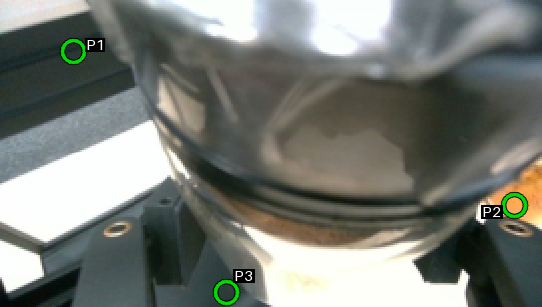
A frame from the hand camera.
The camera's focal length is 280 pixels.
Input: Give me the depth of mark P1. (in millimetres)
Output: I'd say 180mm.
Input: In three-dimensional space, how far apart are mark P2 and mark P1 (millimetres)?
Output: Estimated: 494mm.
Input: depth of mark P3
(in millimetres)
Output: The camera is 295mm from mark P3.
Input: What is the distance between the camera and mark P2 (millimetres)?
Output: 354mm.
